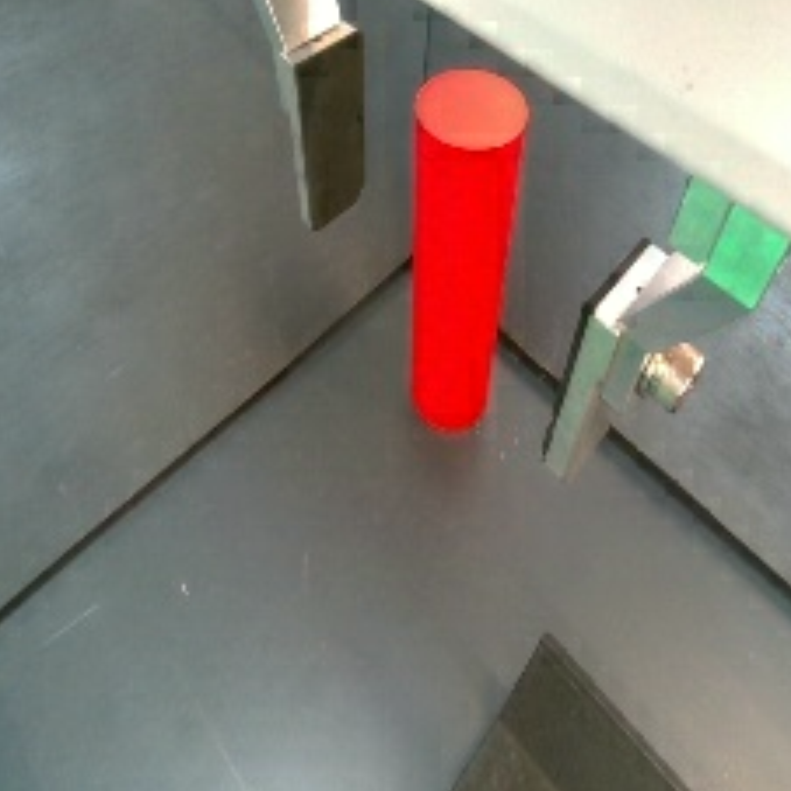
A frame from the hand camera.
Could a parallel gripper set to 3 cm close around the upright cylinder?
=> nope
what is distance of the worktop to the camera
Roughly is fine. Use a full sentence.
=> From the viewpoint of this photo, the worktop is 29 cm away.
What distance separates the upright cylinder from the camera? Roughly is fine. Use a full sentence.
=> The upright cylinder lies at roughly 26 cm from the camera.
